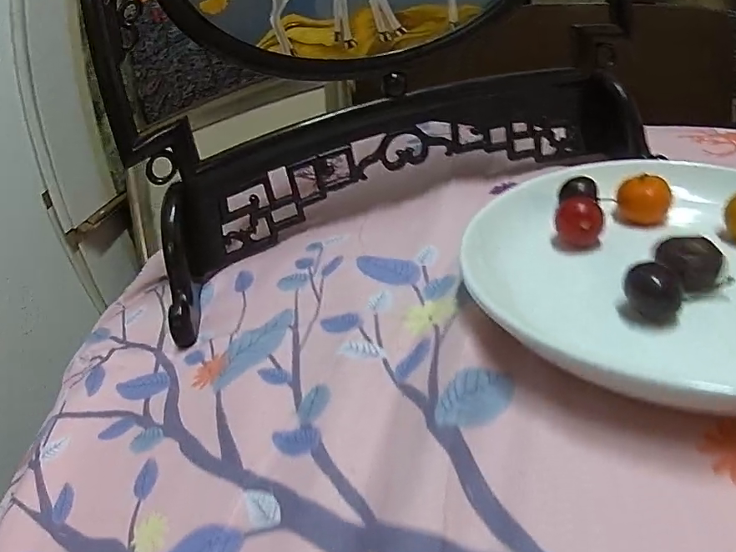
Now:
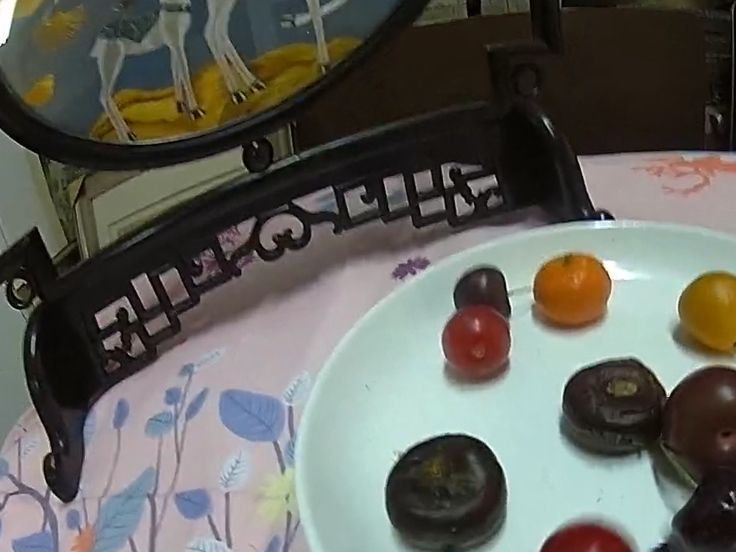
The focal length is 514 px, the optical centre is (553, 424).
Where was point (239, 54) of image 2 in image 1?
[389, 4]
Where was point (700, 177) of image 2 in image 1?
[732, 145]
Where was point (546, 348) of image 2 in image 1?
[627, 235]
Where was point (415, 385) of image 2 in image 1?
[529, 251]
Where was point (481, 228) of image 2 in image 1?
[559, 165]
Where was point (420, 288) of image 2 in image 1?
[529, 189]
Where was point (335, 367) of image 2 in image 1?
[478, 225]
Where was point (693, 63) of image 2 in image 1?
[723, 59]
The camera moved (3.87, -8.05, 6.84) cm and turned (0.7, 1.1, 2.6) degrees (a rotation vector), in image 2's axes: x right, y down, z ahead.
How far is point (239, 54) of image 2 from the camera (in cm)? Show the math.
In image 1: (389, 4)
Lens distortion: too large to triangulate
Estimated depth ≈ 18.1 cm
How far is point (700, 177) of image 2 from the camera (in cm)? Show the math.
In image 1: (732, 145)
Lens distortion: too large to triangulate
Estimated depth ≈ 40.1 cm
